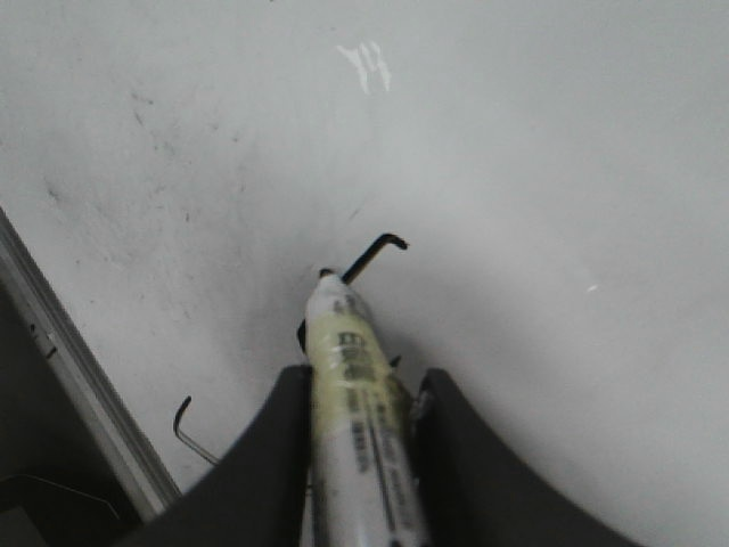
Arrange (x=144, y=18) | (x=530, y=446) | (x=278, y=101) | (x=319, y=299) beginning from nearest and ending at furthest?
(x=319, y=299) < (x=530, y=446) < (x=278, y=101) < (x=144, y=18)

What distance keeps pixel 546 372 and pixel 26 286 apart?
20.8 cm

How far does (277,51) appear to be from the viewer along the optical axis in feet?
0.569

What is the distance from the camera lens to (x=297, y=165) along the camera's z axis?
0.569ft

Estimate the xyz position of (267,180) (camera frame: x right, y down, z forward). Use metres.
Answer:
(-0.033, -0.026, 0.179)

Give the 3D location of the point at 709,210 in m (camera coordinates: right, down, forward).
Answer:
(0.076, -0.011, 0.125)

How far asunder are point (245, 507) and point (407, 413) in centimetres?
3.9

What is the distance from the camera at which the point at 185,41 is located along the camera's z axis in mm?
190

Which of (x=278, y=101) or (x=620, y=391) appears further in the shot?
(x=278, y=101)

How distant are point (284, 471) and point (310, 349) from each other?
37mm

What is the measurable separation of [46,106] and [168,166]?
6.9cm

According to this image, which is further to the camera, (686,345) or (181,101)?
(181,101)

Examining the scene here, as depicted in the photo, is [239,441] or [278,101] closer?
[239,441]

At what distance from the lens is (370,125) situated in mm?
161

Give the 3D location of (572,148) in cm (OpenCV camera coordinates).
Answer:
(5.0, -2.8, 13.7)

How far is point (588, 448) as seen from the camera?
0.141 metres

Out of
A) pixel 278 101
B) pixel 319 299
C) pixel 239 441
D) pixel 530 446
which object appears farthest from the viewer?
pixel 278 101

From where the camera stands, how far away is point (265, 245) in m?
0.182

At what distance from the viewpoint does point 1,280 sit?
0.772 ft

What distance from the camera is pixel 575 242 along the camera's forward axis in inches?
5.45

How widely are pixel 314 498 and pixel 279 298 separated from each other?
0.335ft

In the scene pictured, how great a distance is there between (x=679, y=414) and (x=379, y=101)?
0.110 metres

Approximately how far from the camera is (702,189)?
0.125 metres
